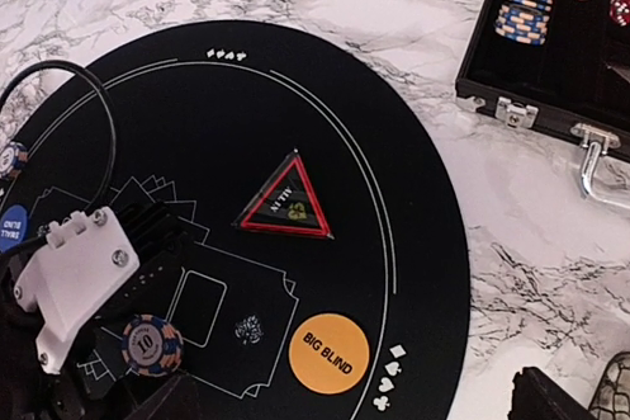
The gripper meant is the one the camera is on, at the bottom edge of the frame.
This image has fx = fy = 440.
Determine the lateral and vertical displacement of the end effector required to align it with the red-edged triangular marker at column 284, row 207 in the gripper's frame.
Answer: The gripper should go 4.5 cm to the left and 5.5 cm down.
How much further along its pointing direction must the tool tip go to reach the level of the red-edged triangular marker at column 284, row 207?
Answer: About 19.0 cm along the axis.
